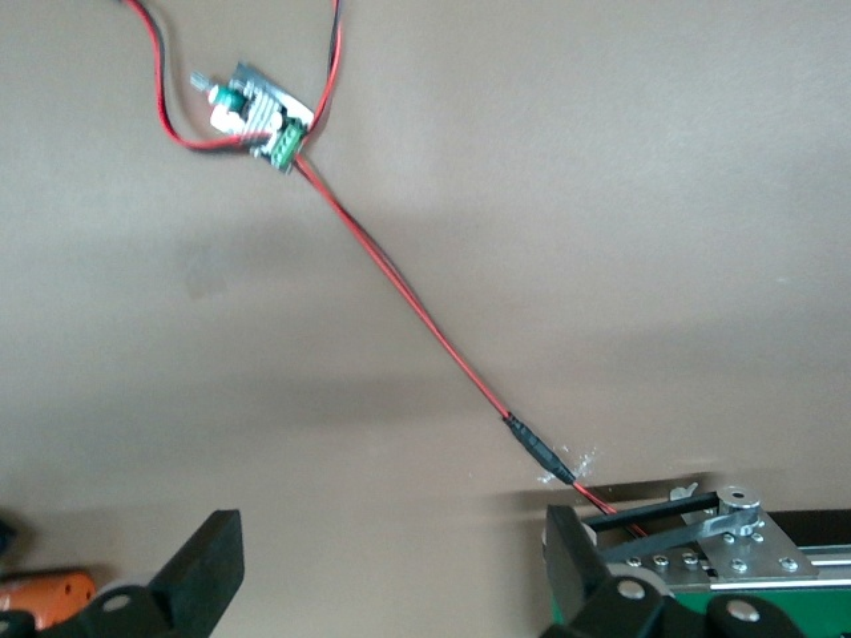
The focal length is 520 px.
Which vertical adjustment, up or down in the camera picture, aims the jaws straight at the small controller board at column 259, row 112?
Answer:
Up
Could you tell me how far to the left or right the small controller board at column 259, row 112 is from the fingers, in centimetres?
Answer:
Left 8.0 cm
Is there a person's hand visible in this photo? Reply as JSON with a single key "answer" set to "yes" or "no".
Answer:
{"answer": "no"}
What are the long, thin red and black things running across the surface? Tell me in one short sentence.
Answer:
They are electrical wires.
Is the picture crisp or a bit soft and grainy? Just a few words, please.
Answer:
A bit soft and grainy
